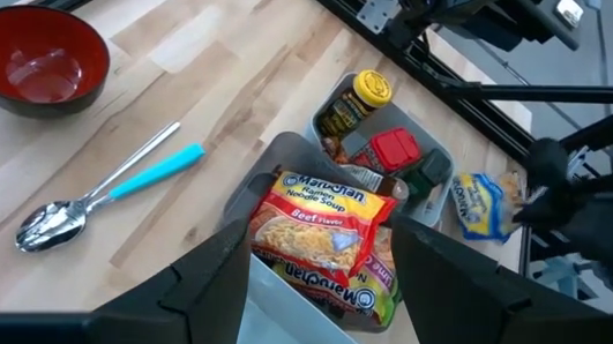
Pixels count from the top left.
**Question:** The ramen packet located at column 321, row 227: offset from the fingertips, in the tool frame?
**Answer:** 2.1cm to the right; 12.9cm down; 23.5cm forward.

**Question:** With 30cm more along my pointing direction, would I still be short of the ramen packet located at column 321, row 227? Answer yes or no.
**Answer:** No.

